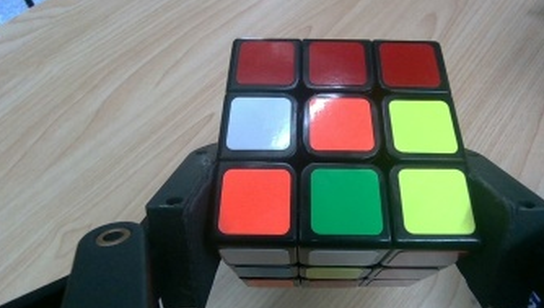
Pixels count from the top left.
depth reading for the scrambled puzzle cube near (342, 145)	8.4 centimeters
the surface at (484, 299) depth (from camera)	7.4 centimeters
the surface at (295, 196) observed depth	8.0 centimeters
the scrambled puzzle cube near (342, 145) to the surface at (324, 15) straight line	20.4 centimeters
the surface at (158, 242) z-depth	7.3 centimeters
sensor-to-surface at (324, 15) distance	26.0 centimeters
